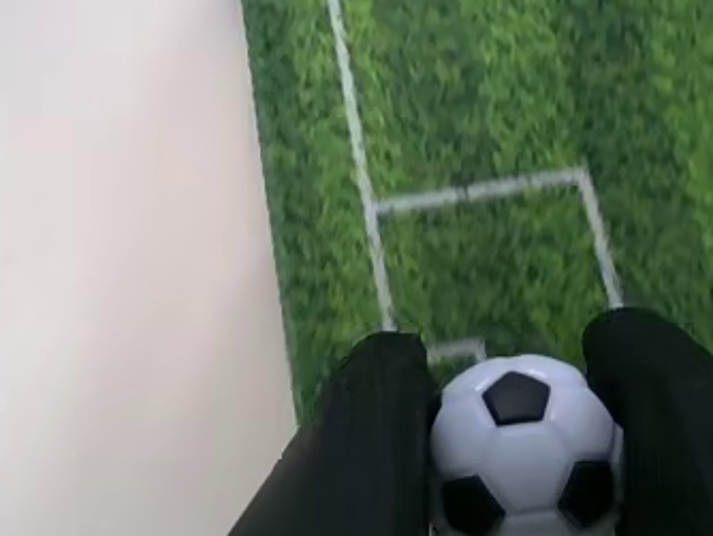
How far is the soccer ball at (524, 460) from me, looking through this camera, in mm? Close to 78 millimetres.
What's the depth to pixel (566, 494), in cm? Estimated at 7.8 centimetres.
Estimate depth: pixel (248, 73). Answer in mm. The depth is 132 millimetres.
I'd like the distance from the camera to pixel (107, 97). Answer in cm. Depth: 13.6 centimetres.
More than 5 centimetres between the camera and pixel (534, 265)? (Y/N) Y.
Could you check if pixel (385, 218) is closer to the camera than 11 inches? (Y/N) Y.
